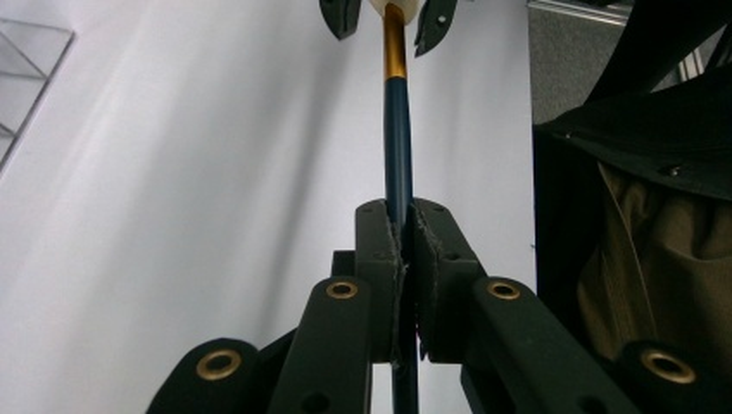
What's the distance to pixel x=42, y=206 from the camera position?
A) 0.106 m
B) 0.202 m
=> B
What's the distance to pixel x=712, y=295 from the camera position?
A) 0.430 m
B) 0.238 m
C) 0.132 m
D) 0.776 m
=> B
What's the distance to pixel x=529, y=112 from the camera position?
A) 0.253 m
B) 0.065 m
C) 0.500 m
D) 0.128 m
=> A
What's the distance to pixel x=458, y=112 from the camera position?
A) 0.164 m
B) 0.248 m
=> B
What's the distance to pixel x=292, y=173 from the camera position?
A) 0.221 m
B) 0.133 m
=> A
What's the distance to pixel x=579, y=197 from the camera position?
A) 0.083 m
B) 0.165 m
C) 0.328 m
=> C
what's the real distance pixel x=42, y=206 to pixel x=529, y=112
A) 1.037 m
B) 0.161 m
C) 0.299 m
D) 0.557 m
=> C
